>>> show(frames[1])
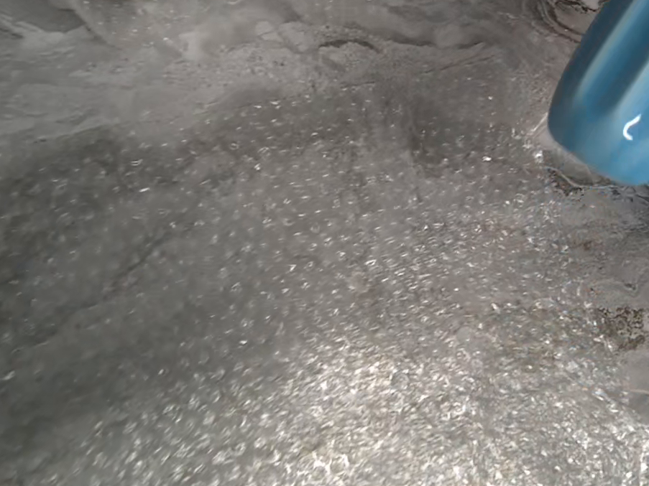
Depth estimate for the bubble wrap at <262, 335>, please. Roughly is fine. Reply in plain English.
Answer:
10 in or so.
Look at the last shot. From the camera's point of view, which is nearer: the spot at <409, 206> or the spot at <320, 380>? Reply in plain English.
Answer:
The spot at <320, 380> is closer to the camera.
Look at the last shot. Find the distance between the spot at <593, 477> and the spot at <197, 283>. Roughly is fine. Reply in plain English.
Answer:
About 10 in.
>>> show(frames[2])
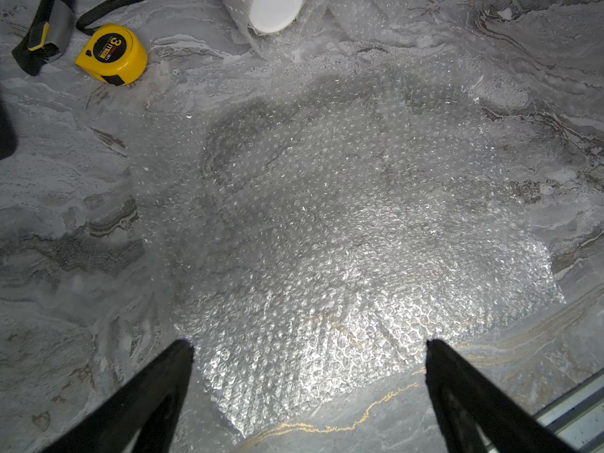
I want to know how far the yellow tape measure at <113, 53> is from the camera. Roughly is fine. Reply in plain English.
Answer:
Somewhere near 11 in.
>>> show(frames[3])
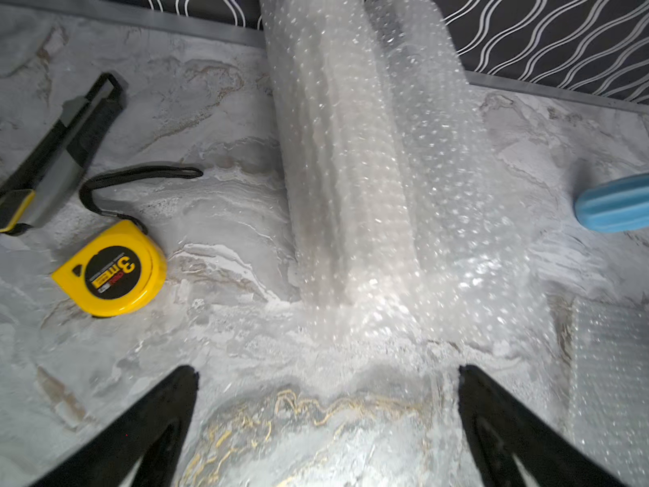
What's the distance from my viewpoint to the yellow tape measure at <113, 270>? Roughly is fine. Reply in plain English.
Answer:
Estimated at 8 in.
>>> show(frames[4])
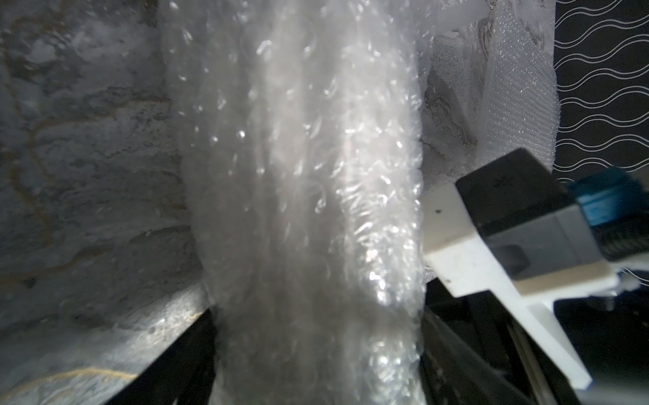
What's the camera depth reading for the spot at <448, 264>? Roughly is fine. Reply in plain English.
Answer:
Close to 3 in.
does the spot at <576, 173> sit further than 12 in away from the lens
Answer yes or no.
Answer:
Yes.
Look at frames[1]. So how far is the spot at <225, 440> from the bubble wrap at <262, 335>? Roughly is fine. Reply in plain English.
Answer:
That's roughly 2 in.
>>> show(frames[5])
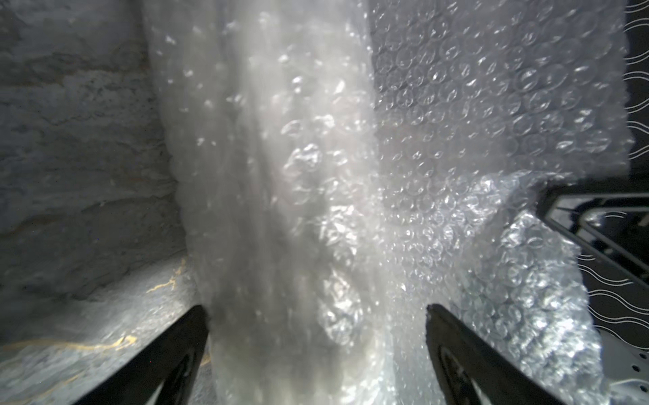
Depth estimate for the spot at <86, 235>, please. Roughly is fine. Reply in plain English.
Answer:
Looks like 4 in.
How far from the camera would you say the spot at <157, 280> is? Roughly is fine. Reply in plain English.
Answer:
The depth is 5 in.
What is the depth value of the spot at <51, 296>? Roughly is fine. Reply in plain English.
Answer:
Its depth is about 4 in.
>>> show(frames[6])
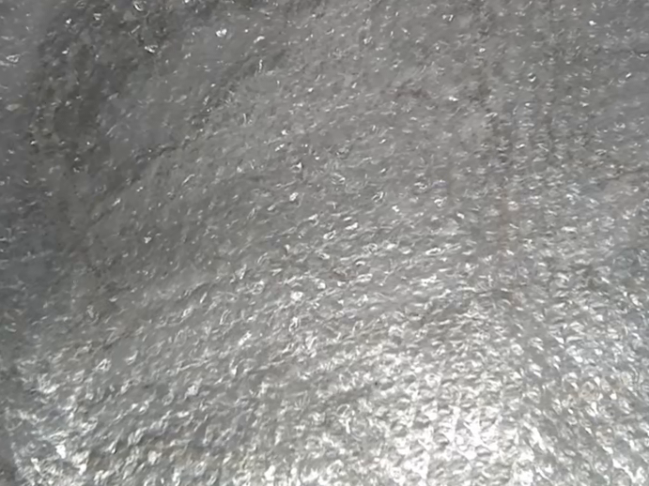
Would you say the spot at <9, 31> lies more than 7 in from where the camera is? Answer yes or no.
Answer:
Yes.
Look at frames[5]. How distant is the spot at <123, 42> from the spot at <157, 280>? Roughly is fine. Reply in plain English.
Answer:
The distance is about 4 in.
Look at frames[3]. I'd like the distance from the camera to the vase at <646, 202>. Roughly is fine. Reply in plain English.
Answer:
Looks like 12 in.
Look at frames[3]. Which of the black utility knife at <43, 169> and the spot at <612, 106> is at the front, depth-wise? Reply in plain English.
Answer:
Should be the black utility knife at <43, 169>.
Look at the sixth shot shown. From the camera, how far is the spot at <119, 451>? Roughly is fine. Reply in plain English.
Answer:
Depth: 10 in.
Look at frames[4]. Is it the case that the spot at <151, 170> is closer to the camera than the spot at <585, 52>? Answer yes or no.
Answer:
Yes.
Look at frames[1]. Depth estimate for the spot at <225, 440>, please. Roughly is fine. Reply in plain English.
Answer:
It's 9 in away.
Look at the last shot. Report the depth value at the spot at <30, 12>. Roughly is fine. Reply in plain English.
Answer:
I'd estimate 10 in.
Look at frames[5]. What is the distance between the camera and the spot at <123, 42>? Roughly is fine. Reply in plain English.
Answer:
I'd estimate 4 in.
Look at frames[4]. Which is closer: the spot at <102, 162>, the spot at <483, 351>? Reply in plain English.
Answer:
the spot at <102, 162>
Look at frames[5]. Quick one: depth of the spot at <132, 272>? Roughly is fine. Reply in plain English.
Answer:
4 in or so.
